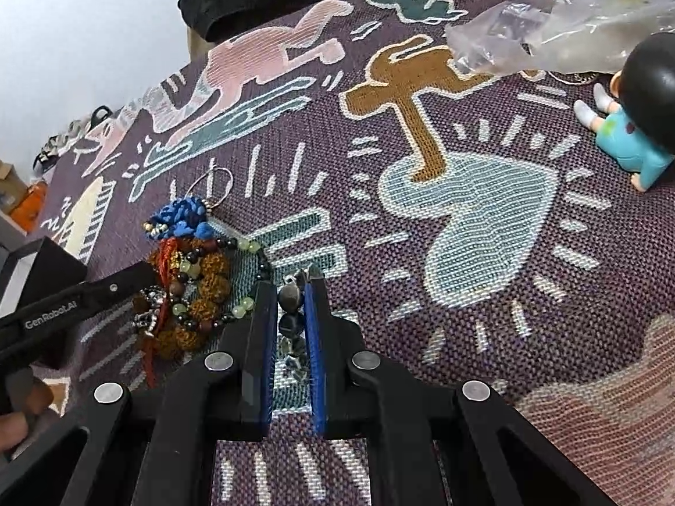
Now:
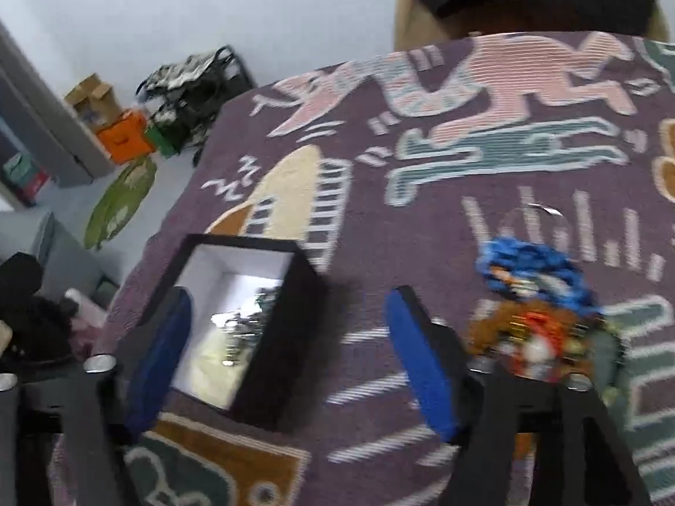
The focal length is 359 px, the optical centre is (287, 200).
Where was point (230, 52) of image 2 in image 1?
[106, 111]
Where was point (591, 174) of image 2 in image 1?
[271, 127]
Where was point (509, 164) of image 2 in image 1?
[207, 145]
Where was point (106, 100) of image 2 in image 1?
[9, 180]
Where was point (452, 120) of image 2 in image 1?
[185, 125]
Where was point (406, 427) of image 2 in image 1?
[114, 348]
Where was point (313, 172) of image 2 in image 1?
[96, 195]
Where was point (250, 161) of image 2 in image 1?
[68, 200]
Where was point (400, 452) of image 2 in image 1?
[109, 366]
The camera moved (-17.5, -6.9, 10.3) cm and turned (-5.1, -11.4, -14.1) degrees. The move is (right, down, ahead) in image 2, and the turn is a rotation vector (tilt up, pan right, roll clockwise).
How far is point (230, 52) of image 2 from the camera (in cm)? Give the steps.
In image 1: (106, 111)
Lens distortion: too large to triangulate
Depth by eye: about 175.4 cm
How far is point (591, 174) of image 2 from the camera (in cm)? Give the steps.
In image 1: (271, 127)
Lens distortion: too large to triangulate
Depth by eye: about 21.2 cm
